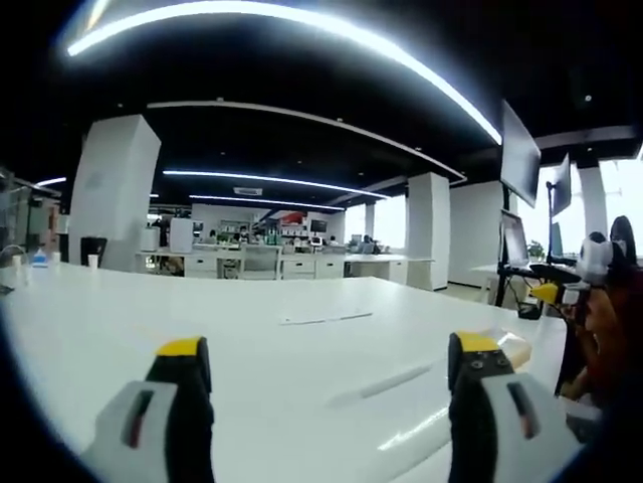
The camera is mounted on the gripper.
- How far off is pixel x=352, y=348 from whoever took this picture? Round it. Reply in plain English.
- Around 40 cm.
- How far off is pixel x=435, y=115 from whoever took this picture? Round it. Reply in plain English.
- Around 229 cm.
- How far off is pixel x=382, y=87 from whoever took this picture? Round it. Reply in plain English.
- Around 192 cm.
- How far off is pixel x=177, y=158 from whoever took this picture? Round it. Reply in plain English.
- Around 330 cm.
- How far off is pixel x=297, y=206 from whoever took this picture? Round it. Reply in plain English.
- Around 555 cm.
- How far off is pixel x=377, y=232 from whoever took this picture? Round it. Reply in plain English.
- Around 596 cm.
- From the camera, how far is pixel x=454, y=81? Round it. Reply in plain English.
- It's roughly 148 cm from the lens.
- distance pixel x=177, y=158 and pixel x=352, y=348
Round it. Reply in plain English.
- It comes to 463 cm.
